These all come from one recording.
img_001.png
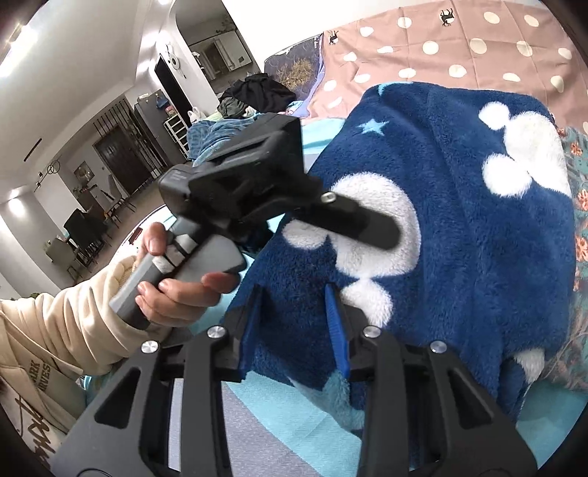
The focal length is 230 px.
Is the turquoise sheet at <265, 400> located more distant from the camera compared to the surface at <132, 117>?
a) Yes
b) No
b
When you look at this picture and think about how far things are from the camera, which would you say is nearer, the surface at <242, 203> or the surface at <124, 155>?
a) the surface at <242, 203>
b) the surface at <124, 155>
a
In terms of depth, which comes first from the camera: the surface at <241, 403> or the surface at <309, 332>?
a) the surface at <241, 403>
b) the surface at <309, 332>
b
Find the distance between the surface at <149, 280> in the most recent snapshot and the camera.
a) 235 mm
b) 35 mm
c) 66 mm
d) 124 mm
d
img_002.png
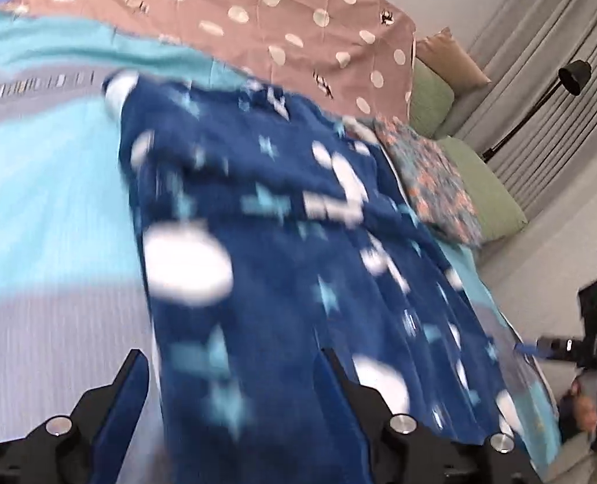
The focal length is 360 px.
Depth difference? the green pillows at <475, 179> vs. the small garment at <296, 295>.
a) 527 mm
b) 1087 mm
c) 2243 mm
b
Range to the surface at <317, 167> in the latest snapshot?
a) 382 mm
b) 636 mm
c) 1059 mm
a
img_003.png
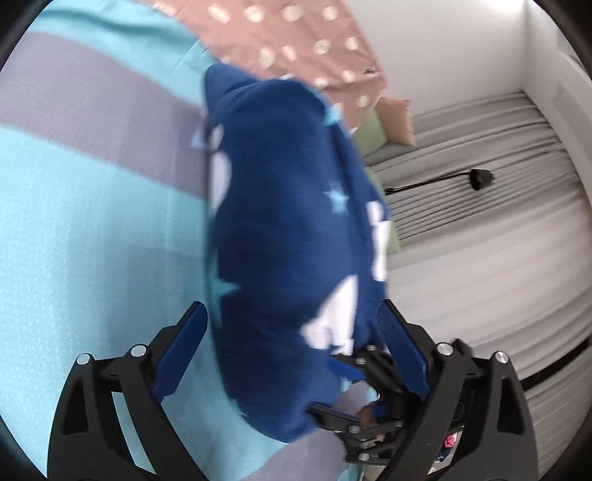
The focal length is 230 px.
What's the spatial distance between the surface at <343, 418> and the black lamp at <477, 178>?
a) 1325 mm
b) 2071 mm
a
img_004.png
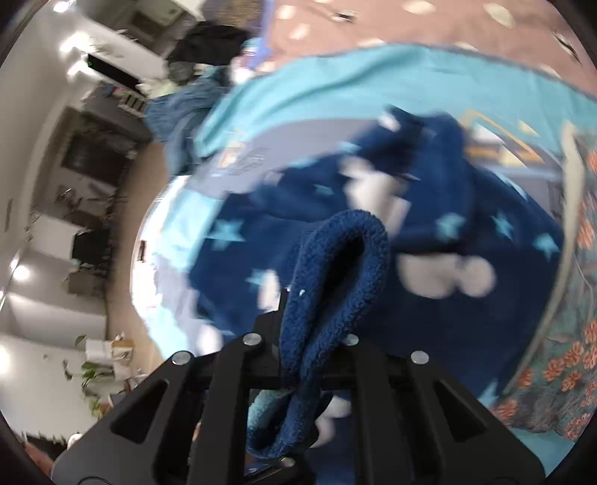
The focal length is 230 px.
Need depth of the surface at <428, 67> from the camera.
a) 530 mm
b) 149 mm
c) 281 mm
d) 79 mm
c
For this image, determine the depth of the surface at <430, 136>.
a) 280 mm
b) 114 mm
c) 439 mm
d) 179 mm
d
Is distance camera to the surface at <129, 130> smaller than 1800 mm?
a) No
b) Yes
a
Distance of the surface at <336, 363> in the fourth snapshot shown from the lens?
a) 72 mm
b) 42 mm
a
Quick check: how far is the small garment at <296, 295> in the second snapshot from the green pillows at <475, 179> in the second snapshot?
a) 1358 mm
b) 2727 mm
a
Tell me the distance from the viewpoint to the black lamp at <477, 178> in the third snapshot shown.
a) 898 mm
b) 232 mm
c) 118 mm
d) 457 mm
a
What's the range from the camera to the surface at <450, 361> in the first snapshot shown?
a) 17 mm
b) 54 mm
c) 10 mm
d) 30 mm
b
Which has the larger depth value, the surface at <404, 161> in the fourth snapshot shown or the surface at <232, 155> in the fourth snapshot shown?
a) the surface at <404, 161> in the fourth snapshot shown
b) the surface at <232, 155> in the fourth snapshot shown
b
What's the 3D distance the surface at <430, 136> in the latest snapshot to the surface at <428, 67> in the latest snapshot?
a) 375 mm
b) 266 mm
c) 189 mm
b
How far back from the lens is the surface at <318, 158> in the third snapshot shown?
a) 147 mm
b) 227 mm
a
